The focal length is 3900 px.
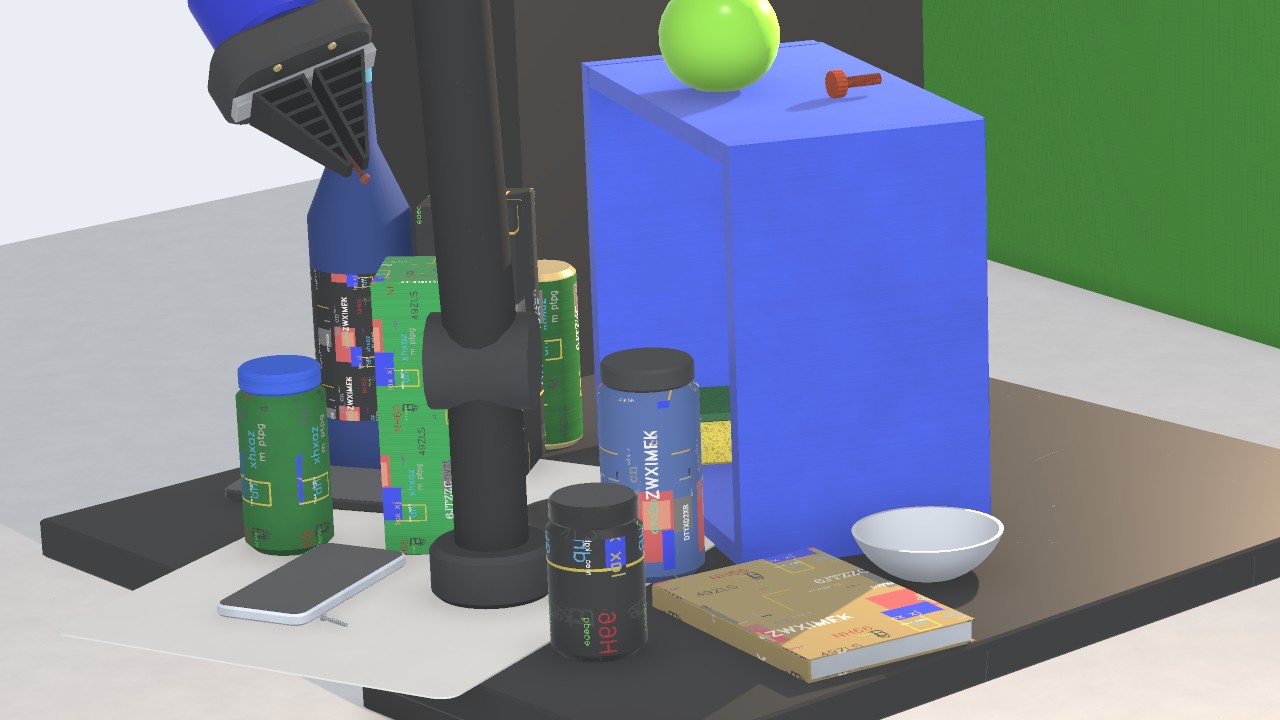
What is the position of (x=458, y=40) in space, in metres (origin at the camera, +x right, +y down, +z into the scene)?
(-0.112, -0.197, 2.408)

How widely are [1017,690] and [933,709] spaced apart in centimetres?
12.6

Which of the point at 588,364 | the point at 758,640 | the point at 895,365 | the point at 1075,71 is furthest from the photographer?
the point at 1075,71

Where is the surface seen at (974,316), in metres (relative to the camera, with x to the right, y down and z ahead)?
(0.224, -0.029, 2.607)

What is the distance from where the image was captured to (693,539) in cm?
257.6

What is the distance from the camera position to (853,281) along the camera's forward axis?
2573 mm

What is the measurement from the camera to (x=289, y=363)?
2.656 metres

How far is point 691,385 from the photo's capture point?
256.0 cm

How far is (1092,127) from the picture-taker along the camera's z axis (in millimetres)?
6871

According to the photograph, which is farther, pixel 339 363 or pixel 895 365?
pixel 339 363

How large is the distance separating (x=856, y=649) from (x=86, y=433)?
404.5 cm

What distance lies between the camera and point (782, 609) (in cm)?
247.2

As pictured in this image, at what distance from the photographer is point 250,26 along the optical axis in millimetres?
2138

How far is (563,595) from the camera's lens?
2.424 meters

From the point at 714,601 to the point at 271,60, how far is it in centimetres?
54.5

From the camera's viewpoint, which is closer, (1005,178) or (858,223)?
(858,223)

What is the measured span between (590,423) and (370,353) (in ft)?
0.699
